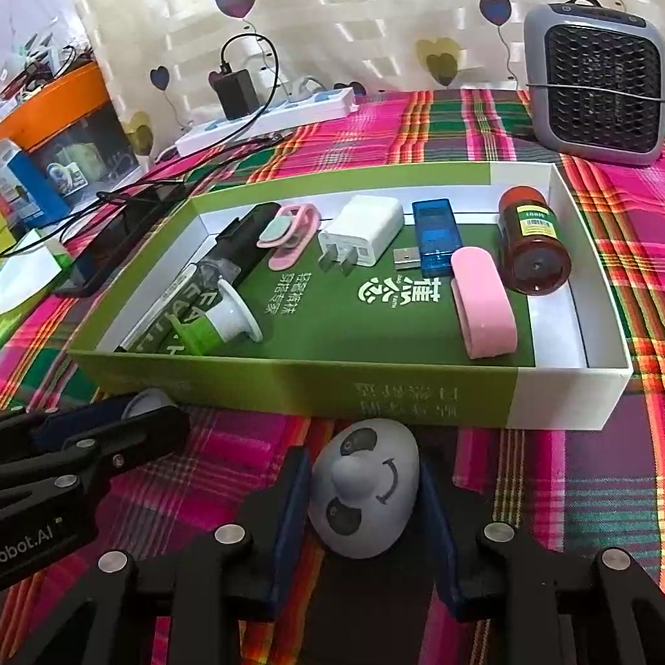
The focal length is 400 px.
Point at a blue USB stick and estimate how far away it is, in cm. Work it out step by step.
Pixel: (438, 239)
Edges: (417, 241), (460, 234)
Span in pixels = √((460 - 417)² + (241 - 234)²) = 44 px
Actual span ≈ 2.1 cm
Depth = focal length · actual span / span in pixels = 400 · 2.1 / 44 = 19.1 cm
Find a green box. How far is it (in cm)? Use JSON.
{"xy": [574, 387], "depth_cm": 10.5}
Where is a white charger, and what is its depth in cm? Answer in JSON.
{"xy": [367, 224], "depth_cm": 19.4}
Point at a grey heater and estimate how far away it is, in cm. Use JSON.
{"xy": [595, 64], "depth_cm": 18.7}
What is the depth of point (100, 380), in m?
0.173
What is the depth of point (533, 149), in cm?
26.3
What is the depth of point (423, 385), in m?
0.118
